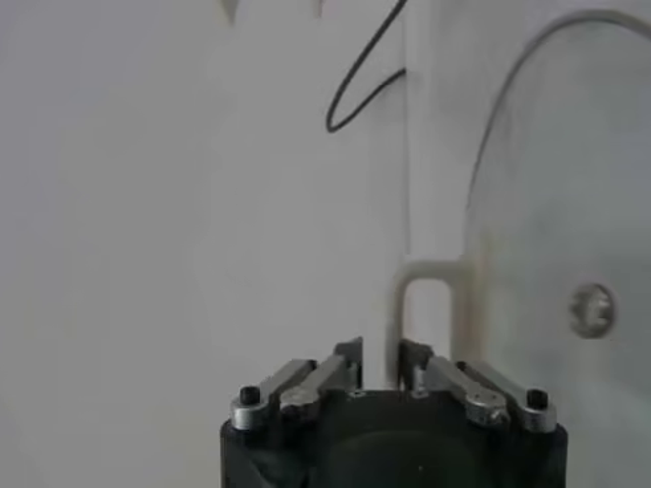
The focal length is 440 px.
Q: Could you tell me how far apart the spot at x=196, y=78 and the spot at x=64, y=181 really are in m? Reply in plain English.
A: I'd say 0.218 m.
Q: i need the depth for the spot at x=387, y=62
Give it in m. Reply in plain English.
A: 0.621 m or so.
Q: Could you check if the spot at x=36, y=459 is closer to the camera than 0.9 m? True or false?
A: true
Q: What depth does the camera see the spot at x=199, y=135 at in m? Reply in plain English.
A: Somewhere near 0.597 m.
Q: Roughly how far is the spot at x=387, y=62 from the spot at x=36, y=459 in the actual scene in m? Reply in plain English.
A: ~0.710 m
